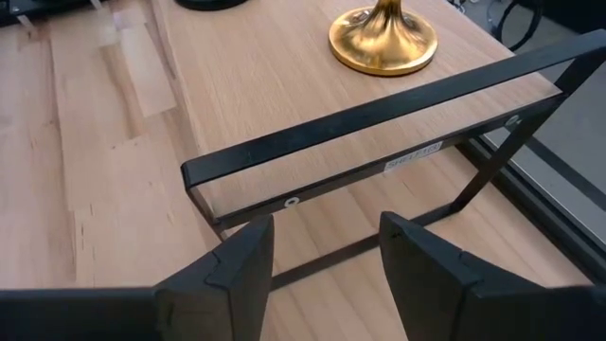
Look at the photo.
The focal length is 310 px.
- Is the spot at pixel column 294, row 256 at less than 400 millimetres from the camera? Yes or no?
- Yes.
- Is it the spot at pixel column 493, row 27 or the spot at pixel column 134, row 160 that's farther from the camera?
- The spot at pixel column 493, row 27.
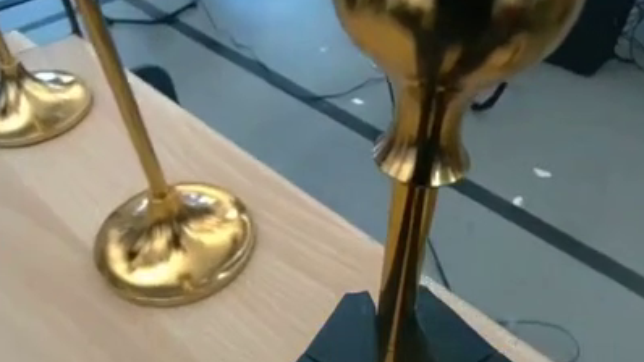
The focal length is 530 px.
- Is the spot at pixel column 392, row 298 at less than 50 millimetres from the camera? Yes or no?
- No.
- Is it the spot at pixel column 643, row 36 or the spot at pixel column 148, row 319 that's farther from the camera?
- The spot at pixel column 643, row 36.
